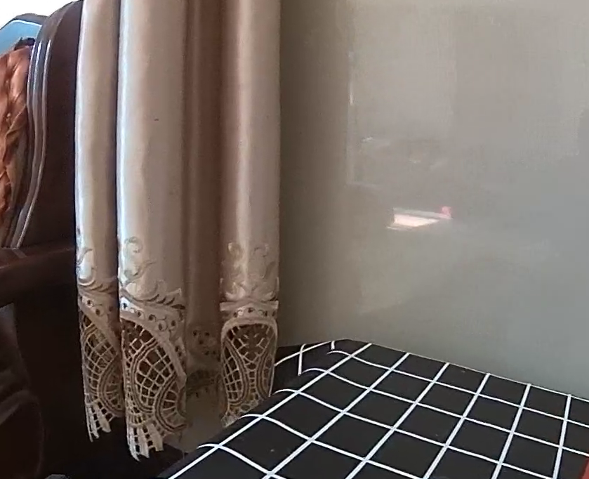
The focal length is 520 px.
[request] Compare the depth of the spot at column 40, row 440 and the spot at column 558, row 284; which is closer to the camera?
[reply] the spot at column 558, row 284
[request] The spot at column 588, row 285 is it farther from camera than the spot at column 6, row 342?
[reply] no
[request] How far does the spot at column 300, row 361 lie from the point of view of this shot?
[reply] 519 mm
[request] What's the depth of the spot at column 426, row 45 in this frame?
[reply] 482 mm
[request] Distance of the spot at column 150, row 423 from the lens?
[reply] 481 mm
